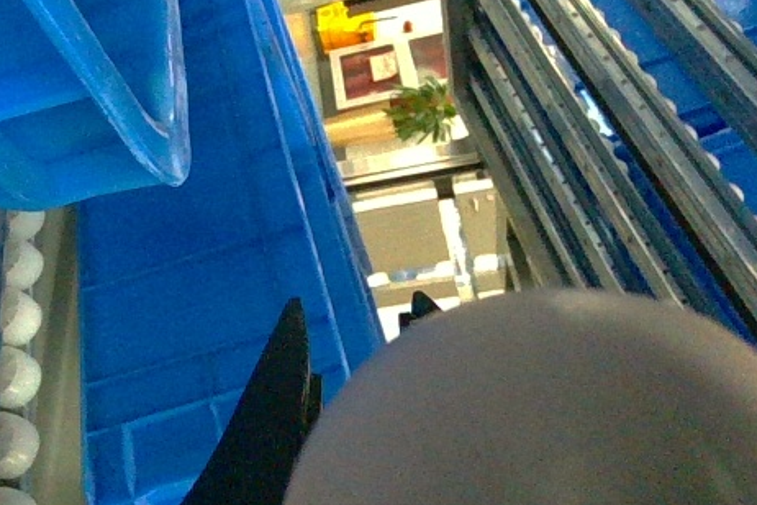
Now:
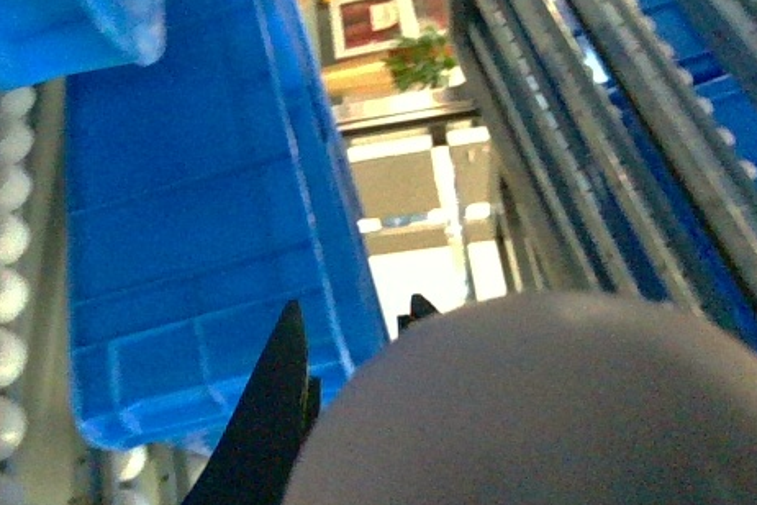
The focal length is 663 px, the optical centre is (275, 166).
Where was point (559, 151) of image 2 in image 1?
[568, 204]
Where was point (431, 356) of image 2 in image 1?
on the gripper
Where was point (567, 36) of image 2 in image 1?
[570, 91]
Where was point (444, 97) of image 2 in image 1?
[449, 151]
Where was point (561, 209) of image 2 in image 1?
[572, 262]
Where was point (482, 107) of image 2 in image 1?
[486, 159]
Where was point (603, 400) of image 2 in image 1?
on the gripper
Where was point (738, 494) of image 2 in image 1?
on the gripper
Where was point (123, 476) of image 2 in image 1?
out of view
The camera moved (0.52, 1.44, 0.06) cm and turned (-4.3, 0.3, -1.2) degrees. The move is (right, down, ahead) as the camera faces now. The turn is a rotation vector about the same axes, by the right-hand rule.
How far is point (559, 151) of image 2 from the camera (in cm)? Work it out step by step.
Match in image 1: (568, 204)
Lens distortion: small
With the camera's turn undone = (568, 204) rotated by (4.3, -0.3, 1.2) degrees = (563, 160)
Shift in y = 160 - 151 = 9 px, too small to triangulate
Depth ≈ 97.8 cm
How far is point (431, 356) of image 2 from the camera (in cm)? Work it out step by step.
Match in image 1: it moves with the camera, so can't triangulate
Depth ≈ 8.5 cm
